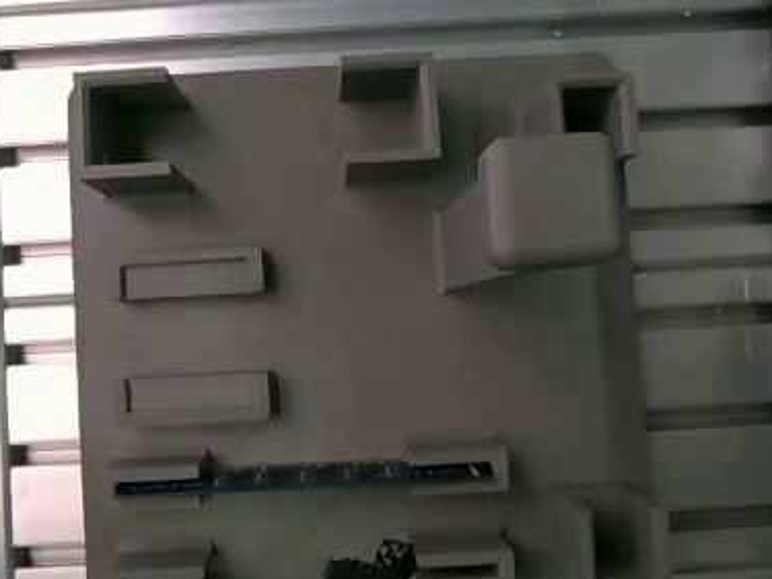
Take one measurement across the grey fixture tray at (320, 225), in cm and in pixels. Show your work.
Physical size ≈ 21.6 cm
Edge pixels: (79, 341), (634, 318)
Size in pixels = sqrt((634 - 79)^2 + (341 - 318)^2) = 555 px
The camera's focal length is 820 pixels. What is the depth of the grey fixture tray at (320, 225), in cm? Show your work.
Depth = focal length * physical size / size in pixels = 820 * 21.6 / 555 = 31.9 cm
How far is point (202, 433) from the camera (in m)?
0.314
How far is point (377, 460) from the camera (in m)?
0.312
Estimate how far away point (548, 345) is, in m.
0.315
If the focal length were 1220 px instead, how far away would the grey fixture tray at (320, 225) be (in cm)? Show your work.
Depth = focal length * physical size / size in pixels = 1220 * 21.6 / 555 = 47.5 cm
